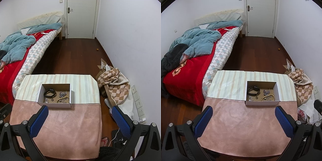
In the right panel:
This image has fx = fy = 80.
The 3D distance between the table near <242, 130> and the jewelry box near <262, 103> comes to 6.7 inches.
Of pixel <205, 123> and the table near <242, 130>, the one with the larger depth is the table near <242, 130>.
The real-world distance between pixel <205, 123> and pixel <251, 66> is approximately 47.4 inches.
The jewelry box near <262, 103> sits 14.1 inches from the camera.
Going straight from pixel <274, 131> to pixel <304, 113> covers 21.1 inches.
Of pixel <251, 66> and pixel <266, 114>, the one with the larger depth is pixel <251, 66>.
The distance from the camera to pixel <274, 131> is 11.7 inches.
Pixel <305, 91> is farther from the camera than pixel <218, 110> by 9.7 inches.
